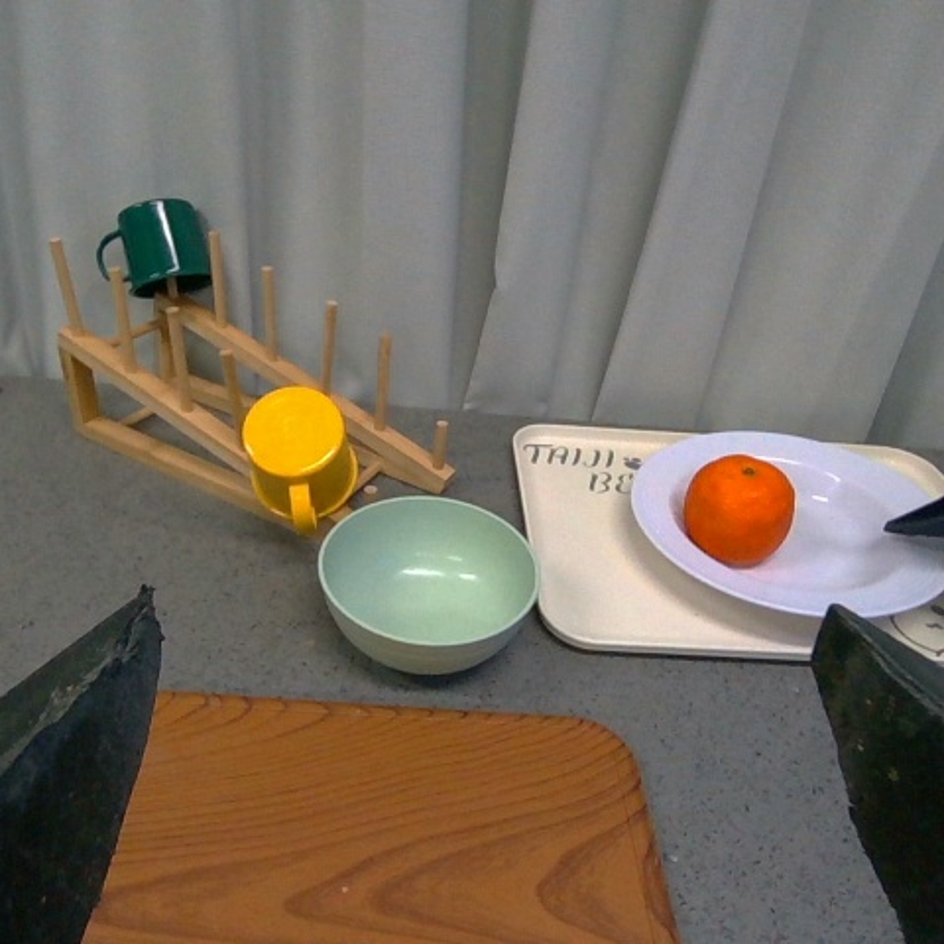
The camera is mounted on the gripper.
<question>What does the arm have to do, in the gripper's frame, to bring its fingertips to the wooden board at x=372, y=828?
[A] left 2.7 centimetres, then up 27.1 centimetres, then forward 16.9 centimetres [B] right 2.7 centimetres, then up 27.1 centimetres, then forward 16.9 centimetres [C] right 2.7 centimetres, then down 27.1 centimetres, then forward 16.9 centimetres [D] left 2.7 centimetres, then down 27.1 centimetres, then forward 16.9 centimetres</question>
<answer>D</answer>
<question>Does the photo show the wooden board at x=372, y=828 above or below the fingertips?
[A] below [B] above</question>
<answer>A</answer>
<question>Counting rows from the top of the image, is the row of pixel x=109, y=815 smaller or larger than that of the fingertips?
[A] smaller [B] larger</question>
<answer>B</answer>
